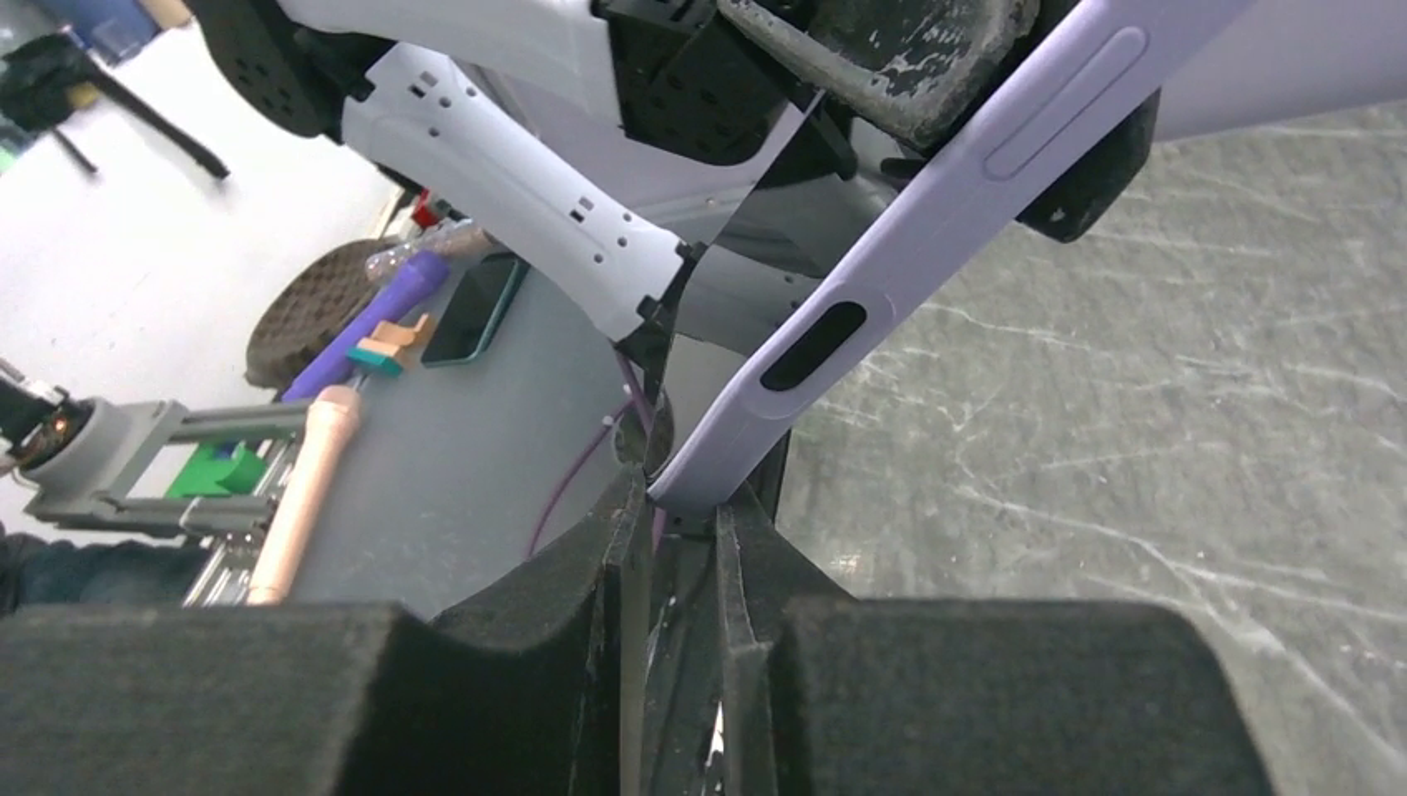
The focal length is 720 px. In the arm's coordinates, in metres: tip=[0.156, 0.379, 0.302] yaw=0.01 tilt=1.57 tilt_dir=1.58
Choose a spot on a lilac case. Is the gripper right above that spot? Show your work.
Lilac case: at (1120, 42)
Where the gripper would land: (928, 786)
Error right in the image ~ 0.076 m
Error up in the image ~ -0.015 m, after correcting for the viewing angle (in raw pixels, the point is above the landing spot)
Image right, in the arm's axes = (cos(yaw), sin(yaw)) = (cos(0.01), sin(0.01)) = (1.000, 0.010)
Image up, in the arm's axes = (-sin(yaw), cos(yaw)) = (-0.010, 1.000)
Move = error right * image right + error up * image up = 0.076 * (1.000, 0.010) + (-0.015) * (-0.010, 1.000) = (0.076, -0.014) m
New position = tip + move = (0.156, 0.379) + (0.076, -0.014) = (0.232, 0.365) m
Distance to move = sqrt(0.076**2 + (-0.014)**2) = 0.077 m
Lined up (within 0.02 m)? 0.077 >= 0.02, so no
